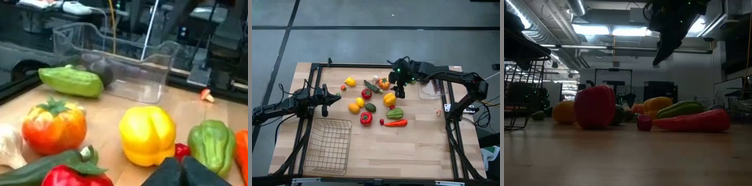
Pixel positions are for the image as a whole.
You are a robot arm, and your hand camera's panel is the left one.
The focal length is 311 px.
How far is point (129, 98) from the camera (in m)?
0.647
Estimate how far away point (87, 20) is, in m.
2.054
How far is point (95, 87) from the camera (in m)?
0.597
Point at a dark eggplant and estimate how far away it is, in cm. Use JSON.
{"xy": [97, 65], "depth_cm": 63.1}
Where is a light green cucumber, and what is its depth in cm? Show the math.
Location: (71, 82)
Edges: (38, 73), (104, 86)
Size in the image = sqrt((104 - 38)^2 + (86 - 73)^2) = 67 px
Real size ≈ 12.8 cm
Depth = focal length * real size / size in the image = 311 * 12.8 / 67 = 59.4 cm
